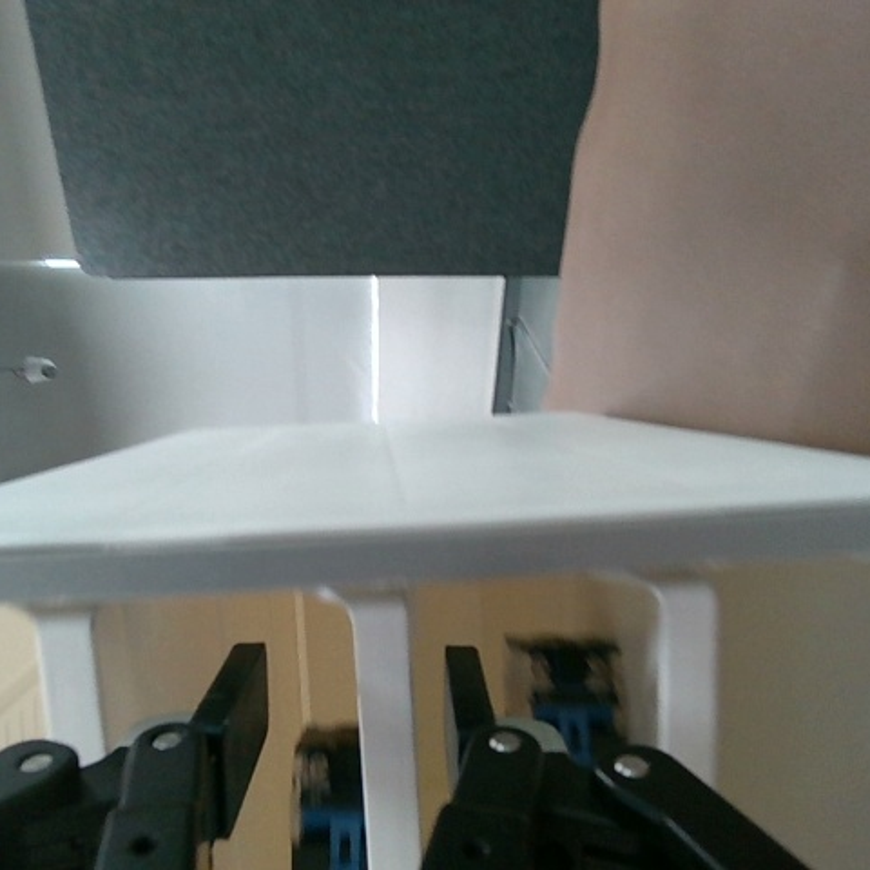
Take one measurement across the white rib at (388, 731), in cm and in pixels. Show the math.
Physical size ≈ 1.1 cm
Endpoints: (362, 734), (414, 729)
Apparent size = √((414 − 362)² + (734 − 729)²) = 52 px
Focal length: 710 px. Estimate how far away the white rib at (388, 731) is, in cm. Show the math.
Distance from the camera = focal length × physical size / apparent size = 710 × 1.1 / 52 = 15.0 cm
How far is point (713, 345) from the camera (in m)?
0.329
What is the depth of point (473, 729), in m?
0.123
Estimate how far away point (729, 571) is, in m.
0.165
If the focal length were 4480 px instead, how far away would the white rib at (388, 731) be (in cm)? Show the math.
Distance from the camera = focal length × physical size / apparent size = 4480 × 1.1 / 52 = 94.8 cm
